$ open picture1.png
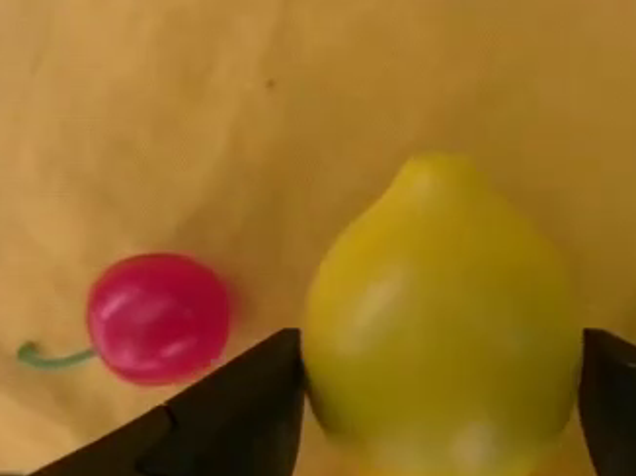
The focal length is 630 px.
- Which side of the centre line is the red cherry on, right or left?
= left
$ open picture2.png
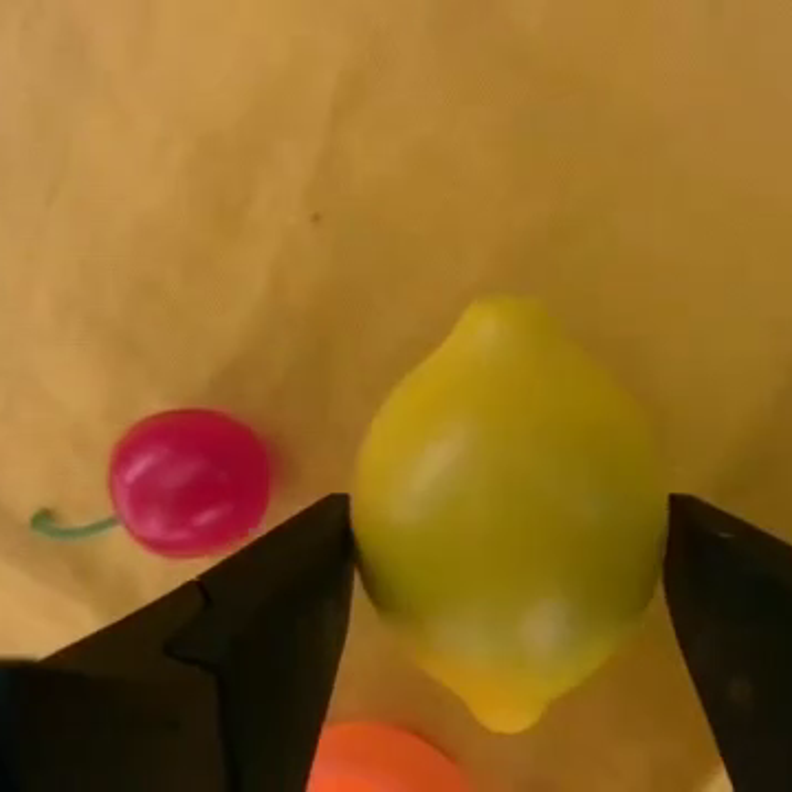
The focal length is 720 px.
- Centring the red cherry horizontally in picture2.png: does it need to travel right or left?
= right
